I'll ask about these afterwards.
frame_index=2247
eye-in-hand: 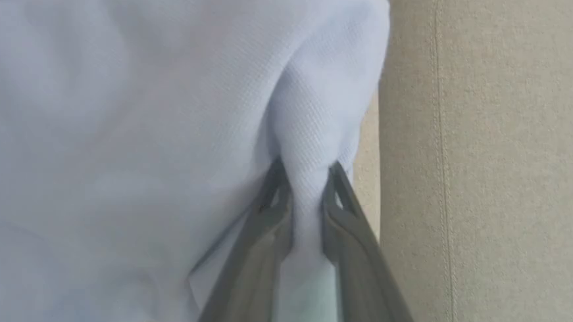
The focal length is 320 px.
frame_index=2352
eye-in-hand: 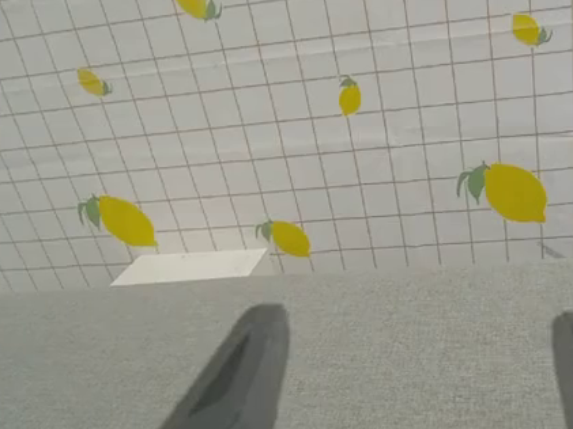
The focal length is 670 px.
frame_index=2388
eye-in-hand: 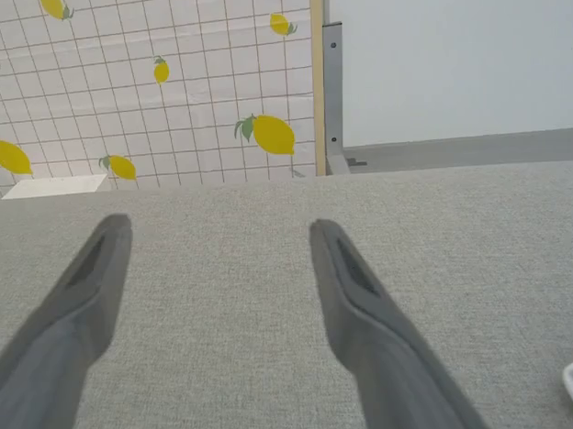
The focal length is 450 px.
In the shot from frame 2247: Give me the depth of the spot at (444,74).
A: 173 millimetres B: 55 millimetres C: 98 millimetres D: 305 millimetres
D
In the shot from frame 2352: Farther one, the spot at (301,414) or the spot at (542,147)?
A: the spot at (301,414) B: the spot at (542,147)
B
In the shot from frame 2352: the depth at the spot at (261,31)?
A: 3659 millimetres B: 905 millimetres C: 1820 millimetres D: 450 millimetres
B
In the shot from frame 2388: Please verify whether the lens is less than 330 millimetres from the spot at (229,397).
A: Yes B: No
A
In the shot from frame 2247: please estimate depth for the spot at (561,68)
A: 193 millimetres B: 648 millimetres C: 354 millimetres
C
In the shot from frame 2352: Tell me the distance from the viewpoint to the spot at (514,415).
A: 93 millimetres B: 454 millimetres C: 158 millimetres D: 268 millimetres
D
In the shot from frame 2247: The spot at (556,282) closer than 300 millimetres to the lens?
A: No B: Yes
A
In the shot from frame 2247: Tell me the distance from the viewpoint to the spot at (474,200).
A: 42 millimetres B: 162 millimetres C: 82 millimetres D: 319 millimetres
D
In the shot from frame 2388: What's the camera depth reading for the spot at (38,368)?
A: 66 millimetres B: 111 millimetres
A
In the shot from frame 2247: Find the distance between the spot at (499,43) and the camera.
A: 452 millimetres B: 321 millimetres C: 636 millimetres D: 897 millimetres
B
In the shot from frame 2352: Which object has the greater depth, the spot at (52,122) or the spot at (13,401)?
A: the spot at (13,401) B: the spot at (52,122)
B
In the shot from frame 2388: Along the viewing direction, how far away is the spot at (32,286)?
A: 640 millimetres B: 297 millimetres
B
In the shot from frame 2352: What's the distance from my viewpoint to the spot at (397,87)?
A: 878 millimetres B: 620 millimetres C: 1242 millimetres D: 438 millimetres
A
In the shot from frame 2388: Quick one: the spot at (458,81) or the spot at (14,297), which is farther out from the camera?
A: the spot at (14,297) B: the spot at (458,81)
B
